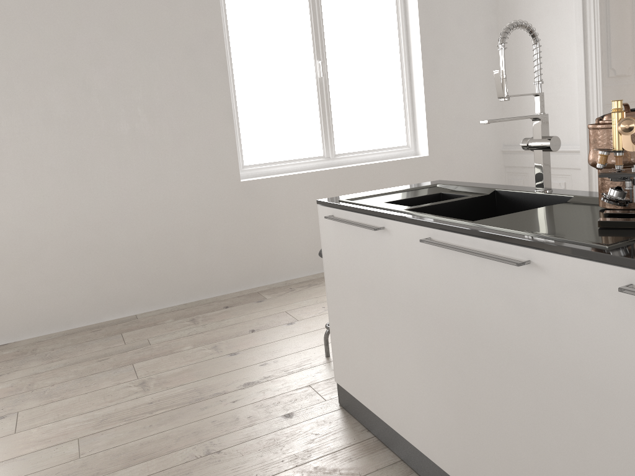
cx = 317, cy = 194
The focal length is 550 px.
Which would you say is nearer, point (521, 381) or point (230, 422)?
point (521, 381)

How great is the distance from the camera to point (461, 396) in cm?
155

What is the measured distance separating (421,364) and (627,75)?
3.78 m

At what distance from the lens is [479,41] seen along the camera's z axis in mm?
5020

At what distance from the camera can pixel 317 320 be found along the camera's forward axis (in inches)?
133

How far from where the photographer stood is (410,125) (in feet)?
16.2

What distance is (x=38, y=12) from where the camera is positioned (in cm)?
347

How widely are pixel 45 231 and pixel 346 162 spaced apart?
7.82 ft

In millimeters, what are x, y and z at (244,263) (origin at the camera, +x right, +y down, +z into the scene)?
(-557, 527, 4188)

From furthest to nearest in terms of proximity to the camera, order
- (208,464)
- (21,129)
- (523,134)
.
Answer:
(523,134) > (21,129) > (208,464)

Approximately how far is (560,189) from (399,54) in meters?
3.23

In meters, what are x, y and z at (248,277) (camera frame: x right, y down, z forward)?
(-0.53, 0.64, 4.21)

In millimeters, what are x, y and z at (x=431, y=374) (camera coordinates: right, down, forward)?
(347, 548, 1670)

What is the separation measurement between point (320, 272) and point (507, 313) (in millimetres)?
3193

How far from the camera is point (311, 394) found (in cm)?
245

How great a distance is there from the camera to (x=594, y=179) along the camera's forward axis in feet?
14.4

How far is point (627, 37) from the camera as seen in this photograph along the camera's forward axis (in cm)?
437

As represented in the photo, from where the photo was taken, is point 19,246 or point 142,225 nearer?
point 19,246

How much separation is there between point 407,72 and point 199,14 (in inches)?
75.8

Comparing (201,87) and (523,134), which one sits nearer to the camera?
(201,87)

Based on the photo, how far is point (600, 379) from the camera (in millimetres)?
1119

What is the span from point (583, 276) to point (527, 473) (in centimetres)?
57

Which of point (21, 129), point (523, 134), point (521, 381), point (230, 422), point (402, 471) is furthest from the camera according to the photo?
point (523, 134)
